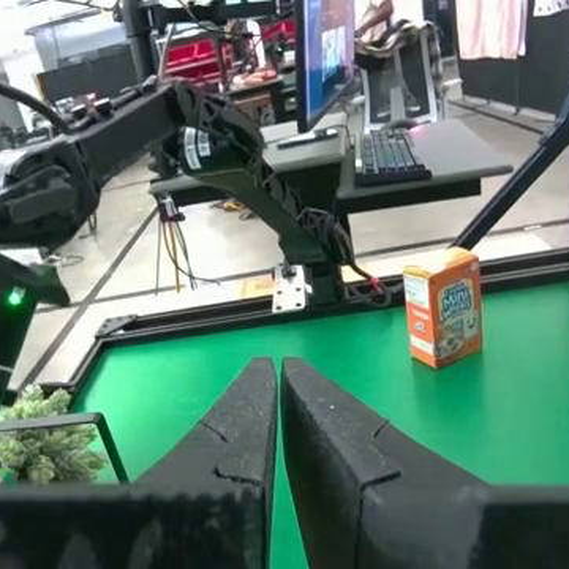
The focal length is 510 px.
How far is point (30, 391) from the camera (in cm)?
49.7
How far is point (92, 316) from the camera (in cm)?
313.1
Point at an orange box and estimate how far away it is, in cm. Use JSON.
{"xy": [441, 275], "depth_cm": 55.7}
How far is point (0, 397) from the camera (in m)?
0.281
